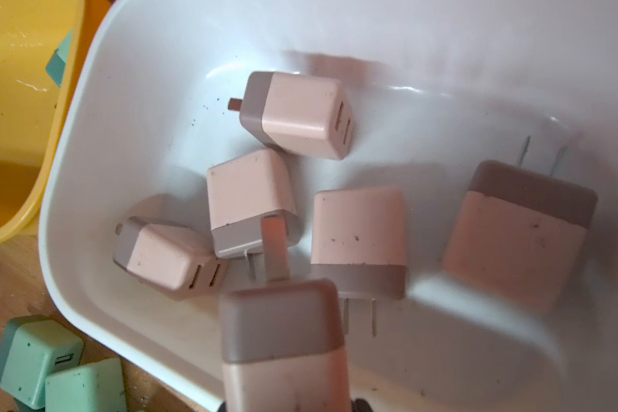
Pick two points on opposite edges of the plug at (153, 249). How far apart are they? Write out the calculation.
Actual size ≈ 6.0 cm
Opposite edges: (117, 231), (222, 283)
Size in pixels = √((222 - 117)² + (283 - 231)²) = 117 px
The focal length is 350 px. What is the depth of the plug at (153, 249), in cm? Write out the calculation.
Depth = focal length · actual size / size in pixels = 350 · 6.0 / 117 = 17.9 cm
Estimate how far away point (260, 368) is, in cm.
7.1
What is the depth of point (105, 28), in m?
0.171
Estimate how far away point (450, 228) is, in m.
0.160
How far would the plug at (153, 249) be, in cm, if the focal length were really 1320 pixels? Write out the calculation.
Depth = focal length · actual size / size in pixels = 1320 · 6.0 / 117 = 67.7 cm
